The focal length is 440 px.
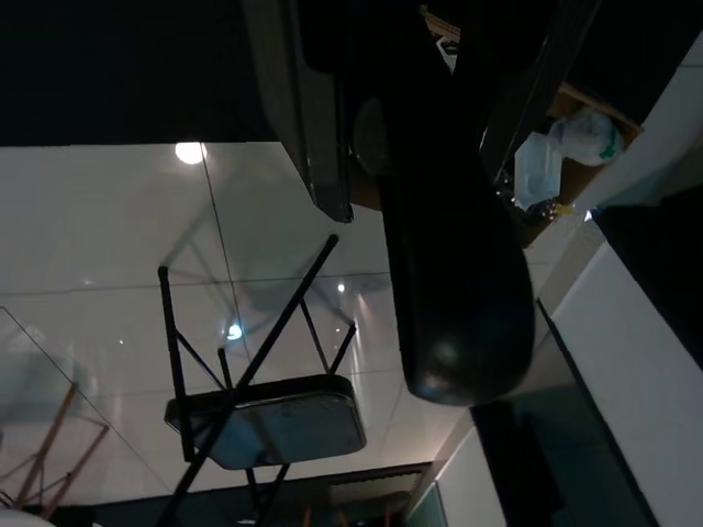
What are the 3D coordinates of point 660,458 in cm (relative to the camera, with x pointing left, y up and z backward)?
(-63.8, -38.0, -90.2)

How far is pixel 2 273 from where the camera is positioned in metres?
0.93

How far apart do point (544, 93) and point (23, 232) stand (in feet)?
3.45

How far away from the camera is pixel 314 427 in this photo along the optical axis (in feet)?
2.91

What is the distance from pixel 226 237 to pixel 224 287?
0.17m

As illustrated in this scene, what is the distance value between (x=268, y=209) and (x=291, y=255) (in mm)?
142

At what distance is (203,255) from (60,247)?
0.28 meters

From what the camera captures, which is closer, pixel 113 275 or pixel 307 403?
pixel 307 403

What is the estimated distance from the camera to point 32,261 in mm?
915

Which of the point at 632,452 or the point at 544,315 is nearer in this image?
the point at 632,452

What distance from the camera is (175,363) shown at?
2.723 ft

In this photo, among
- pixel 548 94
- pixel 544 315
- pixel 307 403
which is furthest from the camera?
pixel 544 315

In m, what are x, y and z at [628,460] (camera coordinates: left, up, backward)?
(-0.623, -0.420, -0.982)

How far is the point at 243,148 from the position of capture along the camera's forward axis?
78.9 centimetres

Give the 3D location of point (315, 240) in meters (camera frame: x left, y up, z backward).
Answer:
(0.084, 0.076, -0.975)

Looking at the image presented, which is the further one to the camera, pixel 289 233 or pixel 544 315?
pixel 544 315

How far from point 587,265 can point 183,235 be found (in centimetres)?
93.6

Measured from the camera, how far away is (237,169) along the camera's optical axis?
818 millimetres

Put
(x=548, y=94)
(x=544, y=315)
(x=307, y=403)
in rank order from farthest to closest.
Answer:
(x=544, y=315), (x=307, y=403), (x=548, y=94)

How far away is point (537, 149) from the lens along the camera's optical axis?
0.68 metres

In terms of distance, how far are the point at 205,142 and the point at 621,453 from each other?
3.672 feet

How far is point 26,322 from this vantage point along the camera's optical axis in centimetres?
105.3

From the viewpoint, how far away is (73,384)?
1.29m
